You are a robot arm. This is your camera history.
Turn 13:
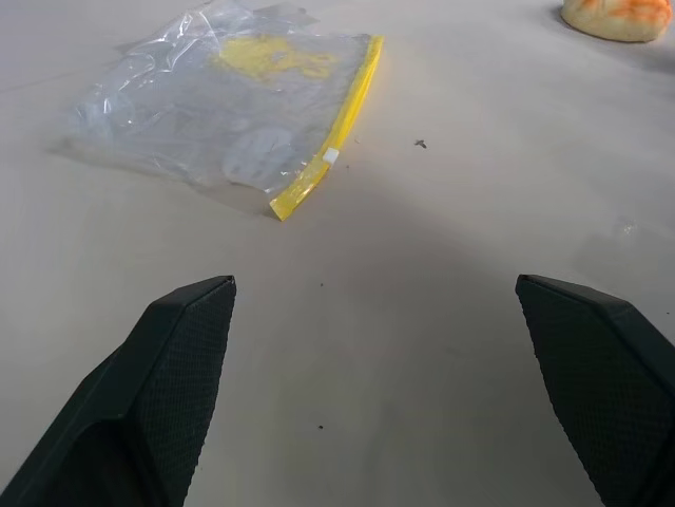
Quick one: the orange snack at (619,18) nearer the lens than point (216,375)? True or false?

false

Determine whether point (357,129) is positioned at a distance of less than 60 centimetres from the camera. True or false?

true

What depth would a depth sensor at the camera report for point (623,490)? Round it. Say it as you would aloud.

seven centimetres

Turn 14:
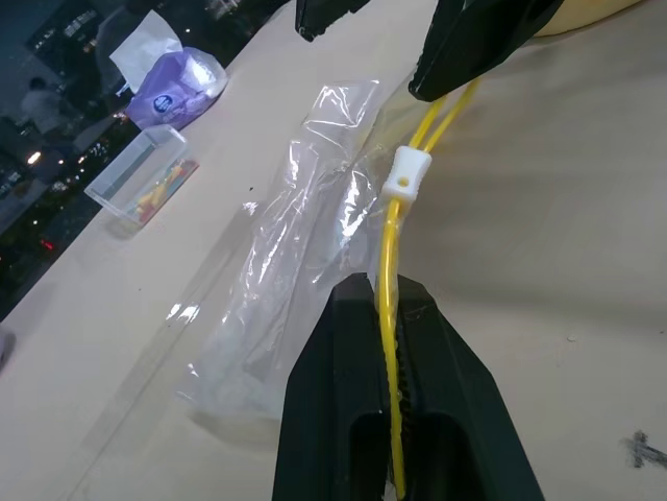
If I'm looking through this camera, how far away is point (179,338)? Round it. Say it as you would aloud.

twenty-four centimetres

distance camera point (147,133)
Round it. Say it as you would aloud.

forty-five centimetres

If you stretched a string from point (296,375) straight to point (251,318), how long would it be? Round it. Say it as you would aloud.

thirteen centimetres

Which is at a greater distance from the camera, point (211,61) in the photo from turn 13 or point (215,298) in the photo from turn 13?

point (211,61) in the photo from turn 13

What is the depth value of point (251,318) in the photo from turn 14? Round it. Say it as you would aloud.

twenty centimetres

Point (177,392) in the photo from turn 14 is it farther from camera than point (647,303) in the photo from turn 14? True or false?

true

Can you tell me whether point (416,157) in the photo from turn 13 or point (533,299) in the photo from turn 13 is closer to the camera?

point (533,299) in the photo from turn 13

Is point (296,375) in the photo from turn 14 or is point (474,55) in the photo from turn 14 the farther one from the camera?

point (474,55) in the photo from turn 14

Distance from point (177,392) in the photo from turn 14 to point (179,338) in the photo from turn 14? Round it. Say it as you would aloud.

four centimetres

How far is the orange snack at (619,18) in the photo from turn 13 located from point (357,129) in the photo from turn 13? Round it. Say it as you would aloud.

thirty-one centimetres

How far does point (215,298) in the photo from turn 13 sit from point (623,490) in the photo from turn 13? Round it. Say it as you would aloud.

eight centimetres

